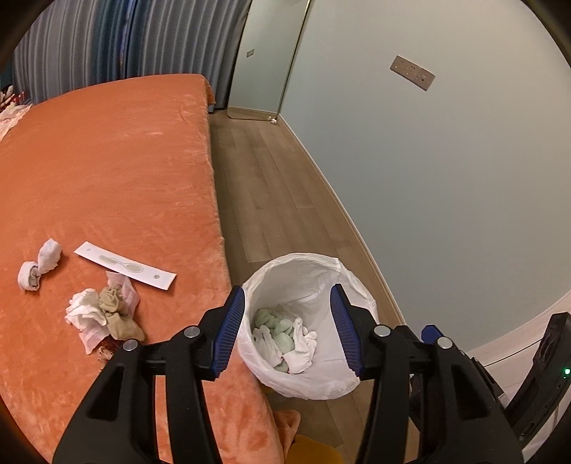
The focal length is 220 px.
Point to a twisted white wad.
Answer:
(39, 264)

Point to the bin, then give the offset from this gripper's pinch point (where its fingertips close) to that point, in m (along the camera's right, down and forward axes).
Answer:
(321, 291), offset (0.075, 0.093, 0.326)

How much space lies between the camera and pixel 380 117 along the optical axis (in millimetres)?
917

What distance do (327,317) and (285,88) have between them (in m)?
1.99

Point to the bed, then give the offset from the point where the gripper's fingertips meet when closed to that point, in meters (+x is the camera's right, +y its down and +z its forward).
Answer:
[107, 161], offset (-0.491, -0.230, 0.300)

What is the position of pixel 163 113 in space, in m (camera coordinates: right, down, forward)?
(-0.455, -0.439, 0.635)

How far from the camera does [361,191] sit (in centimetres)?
112.8

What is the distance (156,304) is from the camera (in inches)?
11.45

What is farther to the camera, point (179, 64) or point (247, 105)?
point (247, 105)

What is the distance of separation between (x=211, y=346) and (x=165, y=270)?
1.022ft

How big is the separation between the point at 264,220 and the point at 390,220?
2.068 ft

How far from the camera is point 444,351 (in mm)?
61

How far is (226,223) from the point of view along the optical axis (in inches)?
40.87

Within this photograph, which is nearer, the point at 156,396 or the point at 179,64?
the point at 156,396

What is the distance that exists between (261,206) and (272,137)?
32.39 inches

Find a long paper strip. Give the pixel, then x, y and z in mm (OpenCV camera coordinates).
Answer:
[125,266], at (-274, 58, 297)

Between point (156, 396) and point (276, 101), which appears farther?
point (276, 101)

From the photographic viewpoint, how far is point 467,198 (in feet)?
1.99

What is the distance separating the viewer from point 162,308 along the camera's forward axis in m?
0.29

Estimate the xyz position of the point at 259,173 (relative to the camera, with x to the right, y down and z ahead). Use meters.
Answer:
(-0.173, -0.374, 1.354)

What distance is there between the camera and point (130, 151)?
18.69 inches
